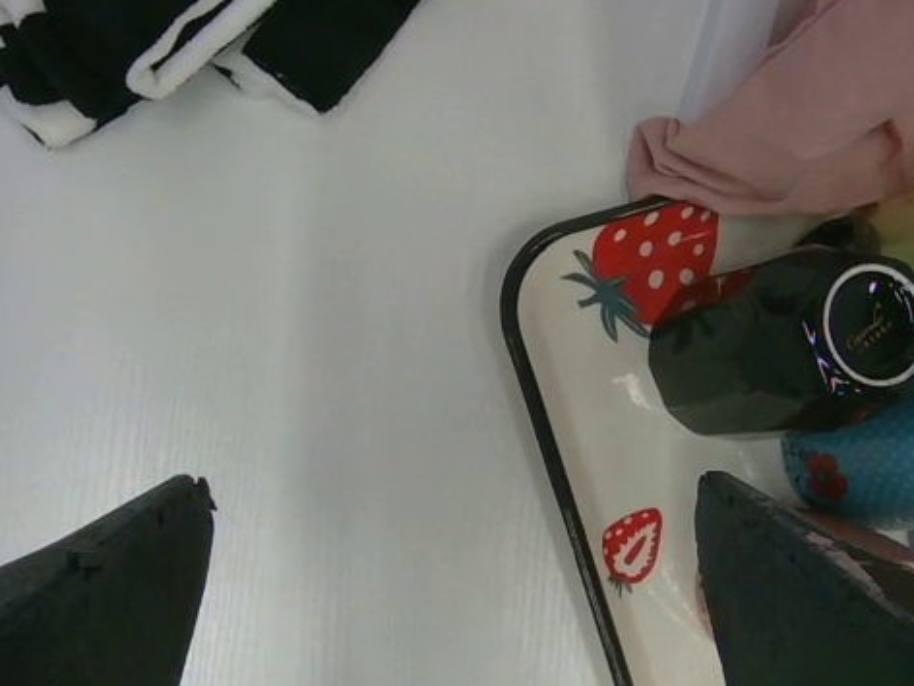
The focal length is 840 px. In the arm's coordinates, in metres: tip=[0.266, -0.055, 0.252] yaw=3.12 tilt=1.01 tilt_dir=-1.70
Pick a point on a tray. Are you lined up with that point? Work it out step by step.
Tray: pixel (562, 425)
Spot straight below the gripper: (363, 487)
Error right in the image ≈ 0.094 m
Error up in the image ≈ 0.029 m
Image right, in the arm's axes = (cos(yaw), sin(yaw)) = (cos(3.12), sin(3.12)) = (-1.000, 0.022)
Image up, in the arm's axes = (-sin(yaw), cos(yaw)) = (-0.022, -1.000)
Move = error right × image right + error up × image up = 0.094 × (-1.000, 0.022) + 0.029 × (-0.022, -1.000) = (-0.095, -0.027) m
Goal = tip + move = (0.266, -0.055) + (-0.095, -0.027) = (0.171, -0.082) m
Length of the move = √((-0.095)² + (-0.027)²) = 0.099 m
Lined up (within 0.02 m)? 0.099 ≥ 0.02, so no
